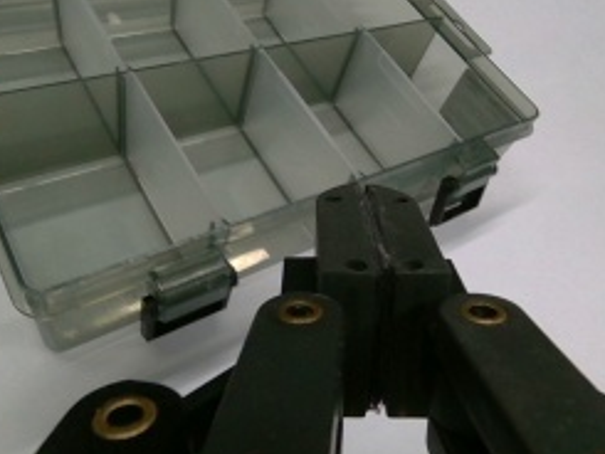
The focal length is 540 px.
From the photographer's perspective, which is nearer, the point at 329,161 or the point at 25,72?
the point at 329,161

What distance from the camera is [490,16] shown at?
332mm

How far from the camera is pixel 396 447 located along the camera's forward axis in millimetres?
166

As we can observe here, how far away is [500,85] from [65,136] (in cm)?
17.1

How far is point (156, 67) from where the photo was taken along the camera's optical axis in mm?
174

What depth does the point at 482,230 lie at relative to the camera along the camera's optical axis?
22.8 cm

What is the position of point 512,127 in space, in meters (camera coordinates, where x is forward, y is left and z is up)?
(0.206, -0.082, 0.039)

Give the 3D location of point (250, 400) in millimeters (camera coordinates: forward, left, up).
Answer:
(59, 6, -19)

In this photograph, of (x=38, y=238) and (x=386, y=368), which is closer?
(x=386, y=368)

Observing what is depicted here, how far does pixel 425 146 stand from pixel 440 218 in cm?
3.0

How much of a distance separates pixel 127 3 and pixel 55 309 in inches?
6.02

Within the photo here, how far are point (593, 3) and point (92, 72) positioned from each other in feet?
1.194

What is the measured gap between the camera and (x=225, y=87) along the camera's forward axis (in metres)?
0.199

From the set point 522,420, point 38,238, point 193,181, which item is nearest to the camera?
point 522,420

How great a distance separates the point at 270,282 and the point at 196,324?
1.18 inches

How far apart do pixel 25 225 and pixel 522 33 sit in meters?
0.302

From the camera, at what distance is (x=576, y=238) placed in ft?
0.791

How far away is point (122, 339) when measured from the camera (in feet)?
0.538

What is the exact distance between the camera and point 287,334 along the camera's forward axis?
71mm

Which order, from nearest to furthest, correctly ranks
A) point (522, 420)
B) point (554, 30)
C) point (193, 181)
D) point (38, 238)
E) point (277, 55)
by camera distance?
point (522, 420) < point (193, 181) < point (38, 238) < point (277, 55) < point (554, 30)

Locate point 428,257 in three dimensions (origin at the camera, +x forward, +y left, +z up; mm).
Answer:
(85, -20, -5)

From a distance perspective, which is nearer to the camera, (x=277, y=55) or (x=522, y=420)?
(x=522, y=420)

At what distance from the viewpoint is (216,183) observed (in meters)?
0.205
